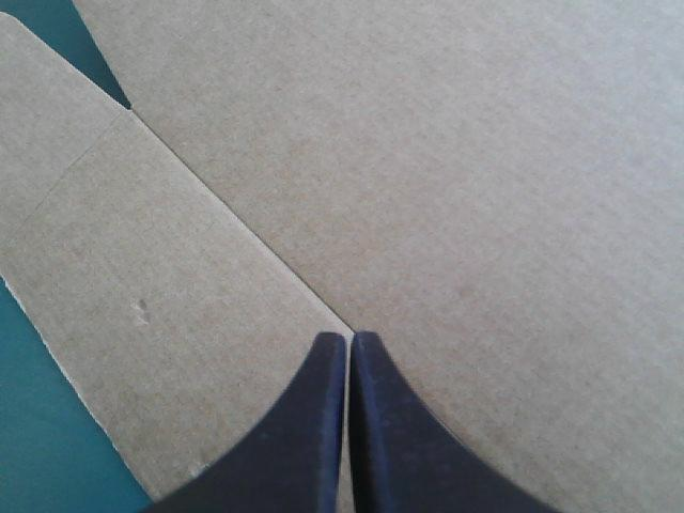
What's the distance from my viewpoint to point (244, 464) in millimeters?
Answer:
69 millimeters.
I want to know how far point (248, 457) is from the camera. In millimeters, please.
Answer:
71 millimeters.
Can you tell me whether point (405, 386) or point (398, 465) is closer to the camera?
Answer:
Point (398, 465).
